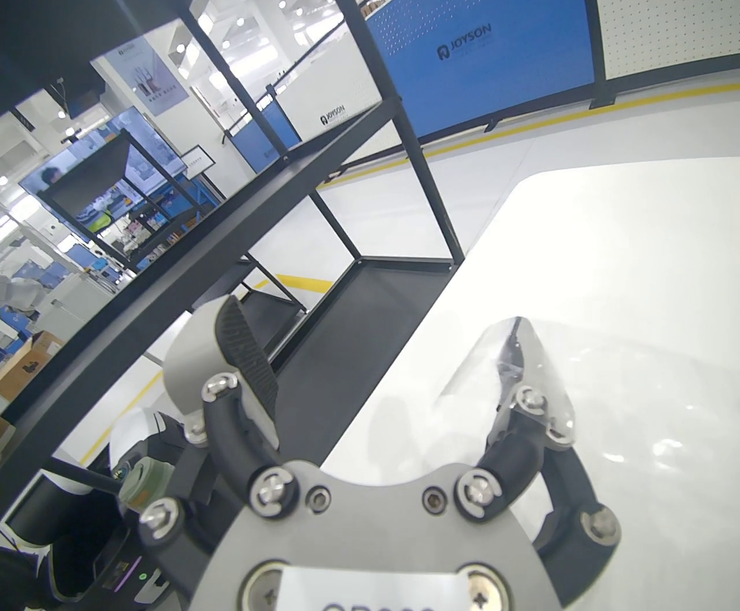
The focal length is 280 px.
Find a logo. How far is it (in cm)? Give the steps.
Pixel: (446, 50)
Endpoints: (438, 55), (491, 28)
Apparent size = sqrt((491 - 438)**2 + (55 - 28)**2) = 59 px
True size ~ 37.9 cm
Distance from the camera = focal length * true size / apparent size = 280 * 37.9 / 59 = 179.9 cm
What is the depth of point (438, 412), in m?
0.20
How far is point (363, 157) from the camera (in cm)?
298.5
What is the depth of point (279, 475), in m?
0.06
